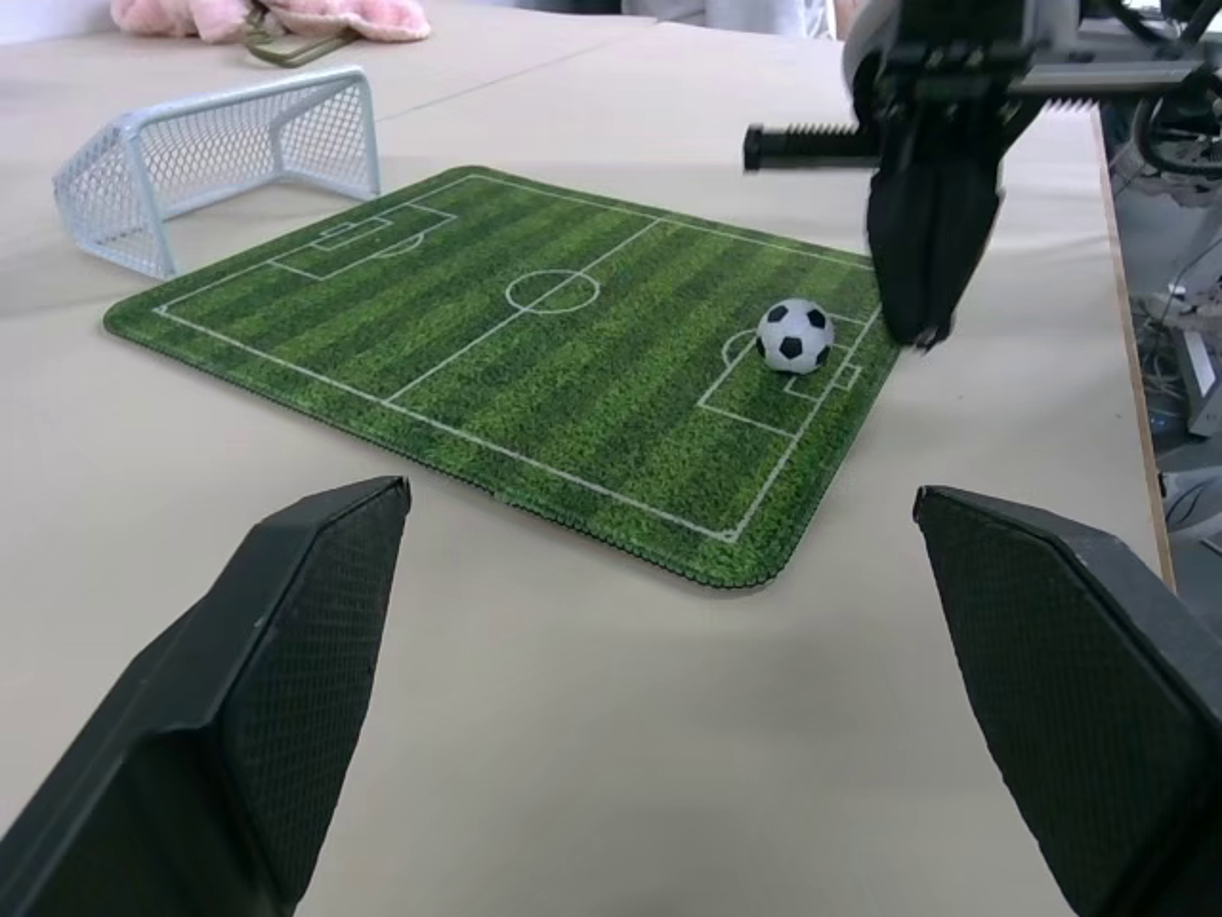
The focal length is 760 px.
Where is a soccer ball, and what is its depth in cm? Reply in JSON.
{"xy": [795, 339], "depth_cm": 22.1}
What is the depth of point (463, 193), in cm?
34.9
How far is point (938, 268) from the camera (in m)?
0.209
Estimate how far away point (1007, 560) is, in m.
0.081
